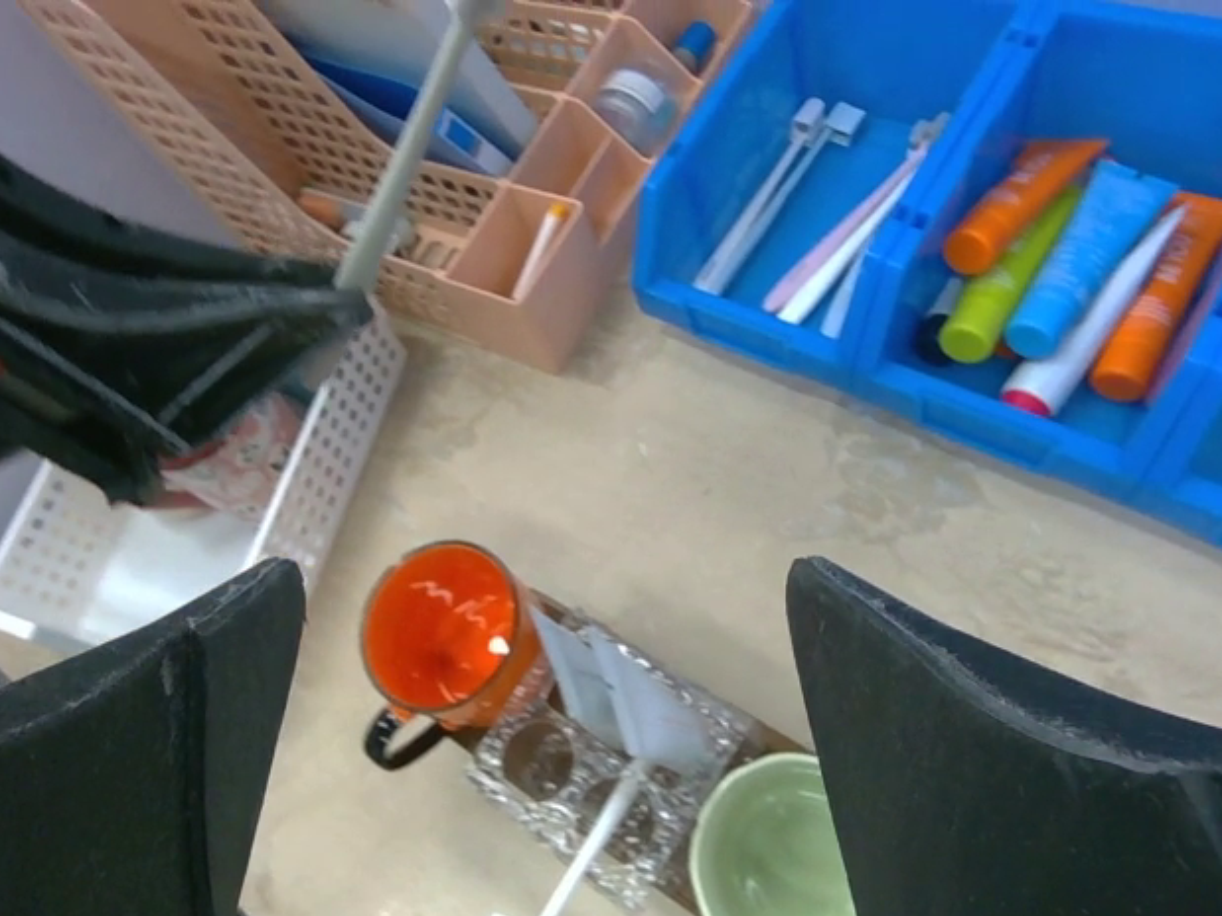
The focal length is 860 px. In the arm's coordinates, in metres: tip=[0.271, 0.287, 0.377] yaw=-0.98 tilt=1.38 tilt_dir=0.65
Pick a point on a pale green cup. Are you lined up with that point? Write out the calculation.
Pale green cup: at (766, 863)
Spot straight below the gripper: (727, 780)
Offset right in the image ≈ 0.006 m
Offset up in the image ≈ -0.028 m
Image right, in the arm's axes = (cos(yaw), sin(yaw)) = (cos(-0.98), sin(-0.98)) = (0.557, -0.830)
Image up, in the arm's axes = (-sin(yaw), cos(yaw)) = (0.830, 0.557)
Move = offset right × image right + offset up × image up = 0.006 × (0.557, -0.830) + (-0.028) × (0.830, 0.557) = (-0.020, -0.021) m
Goal = tip + move = (0.271, 0.287) + (-0.020, -0.021) = (0.251, 0.266) m
Distance to move = √((-0.020)² + (-0.021)²) = 0.029 m
Lined up (within 0.02 m)? 0.029 ≥ 0.02, so no
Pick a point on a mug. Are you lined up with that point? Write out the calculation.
Mug: at (453, 646)
Spot straight below the gripper: (727, 780)
Offset right in the image ≈ -0.163 m
Offset up in the image ≈ 0.094 m
Image right, in the arm's axes = (cos(yaw), sin(yaw)) = (cos(-0.98), sin(-0.98)) = (0.557, -0.830)
Image up, in the arm's axes = (-sin(yaw), cos(yaw)) = (0.830, 0.557)
Move = offset right × image right + offset up × image up = -0.163 × (0.557, -0.830) + 0.094 × (0.830, 0.557) = (-0.013, 0.188) m
Goal = tip + move = (0.271, 0.287) + (-0.013, 0.188) = (0.258, 0.475) m
Distance to move = √((-0.013)² + 0.188²) = 0.188 m
Lined up (within 0.02 m)? 0.188 ≥ 0.02, so no
